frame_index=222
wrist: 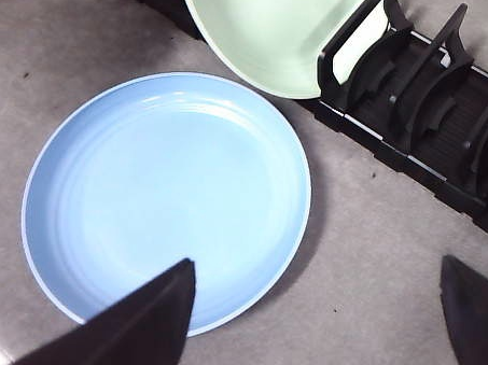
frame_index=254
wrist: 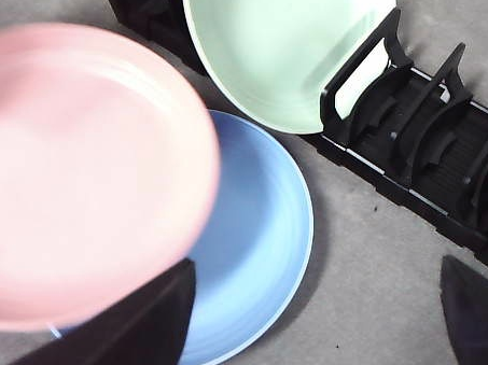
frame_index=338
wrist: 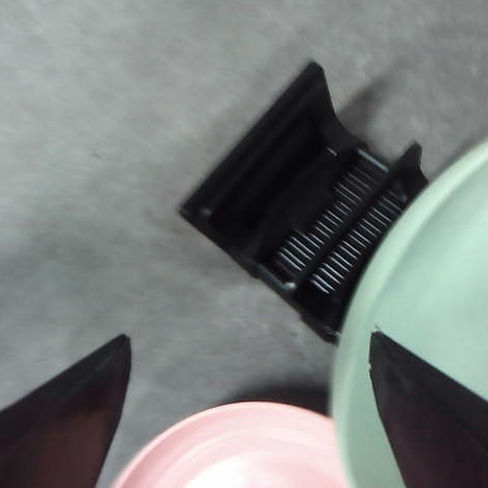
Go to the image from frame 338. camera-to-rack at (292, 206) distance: 29.5 cm
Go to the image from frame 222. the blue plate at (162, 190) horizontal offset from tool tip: left by 11.6 cm
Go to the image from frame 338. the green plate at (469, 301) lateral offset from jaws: right by 9.4 cm
